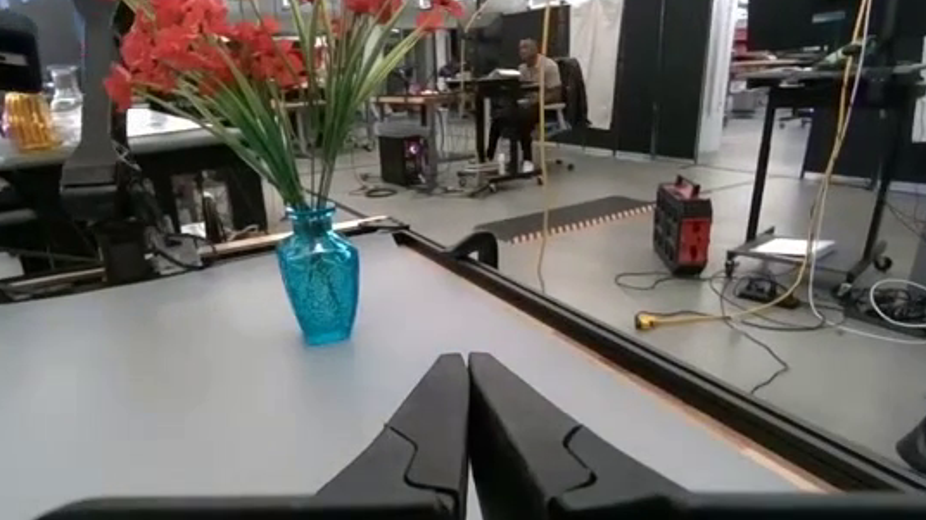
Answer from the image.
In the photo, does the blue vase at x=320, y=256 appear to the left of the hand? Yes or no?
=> Yes.
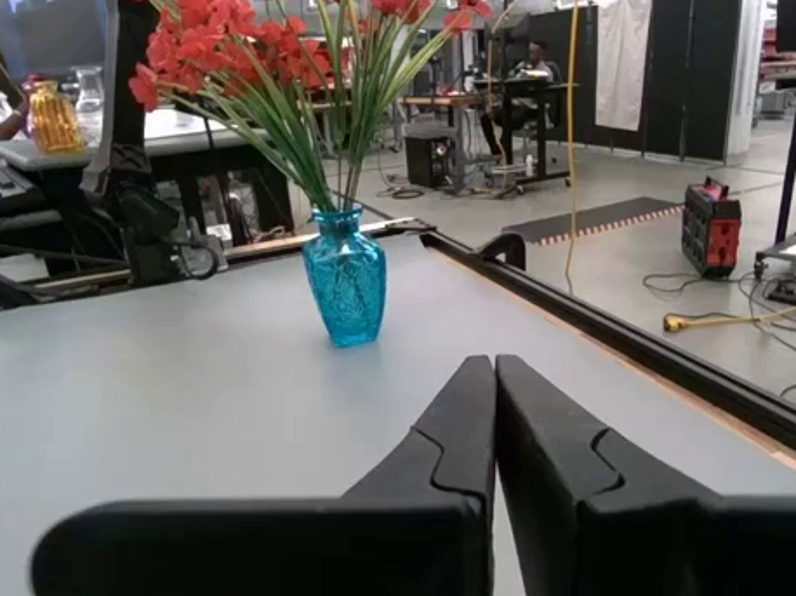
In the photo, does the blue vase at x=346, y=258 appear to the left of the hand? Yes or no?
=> Yes.
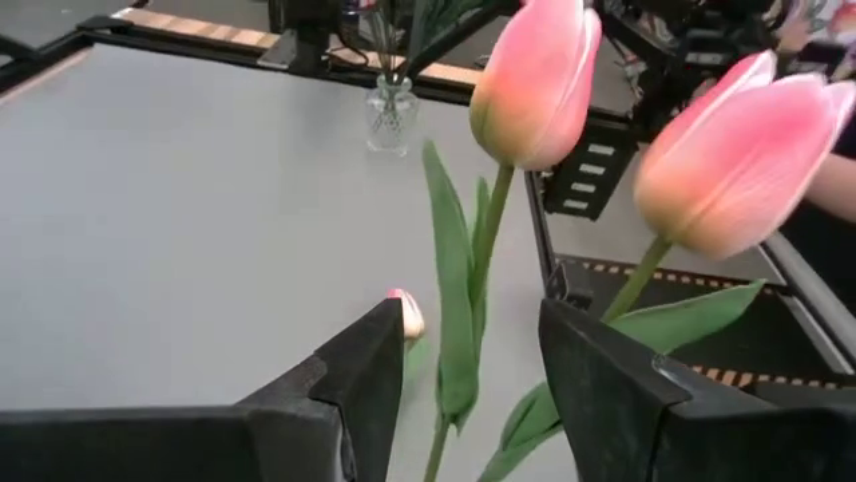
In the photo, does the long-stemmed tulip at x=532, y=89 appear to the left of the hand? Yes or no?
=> No.
